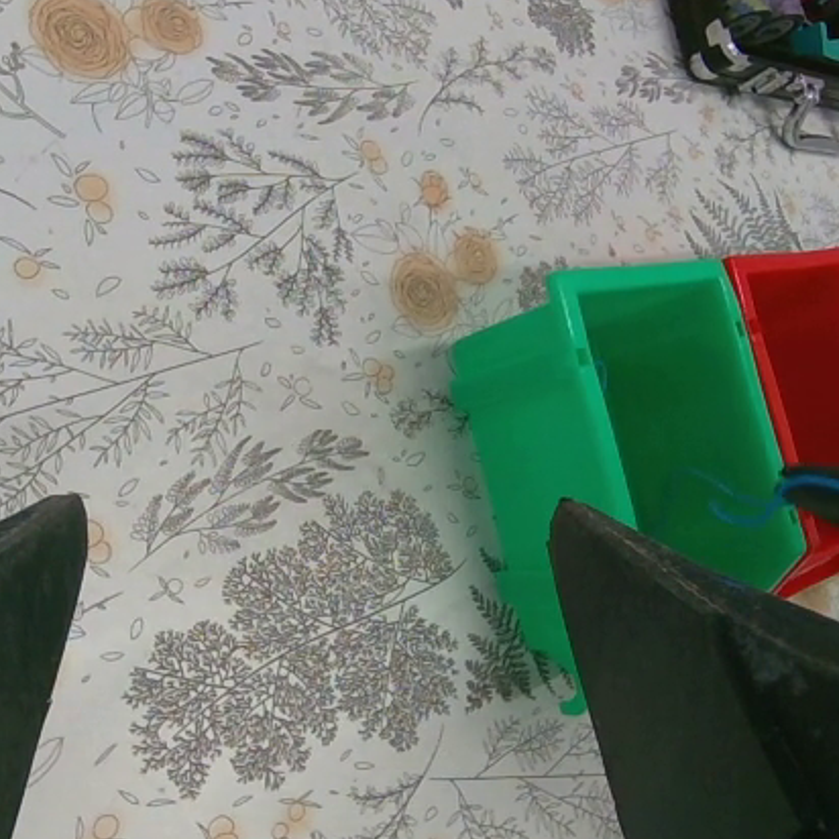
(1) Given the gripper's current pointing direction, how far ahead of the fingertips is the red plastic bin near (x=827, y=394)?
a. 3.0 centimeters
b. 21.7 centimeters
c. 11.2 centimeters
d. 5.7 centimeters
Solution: b
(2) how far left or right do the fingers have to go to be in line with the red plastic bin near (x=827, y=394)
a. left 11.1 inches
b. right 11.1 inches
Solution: b
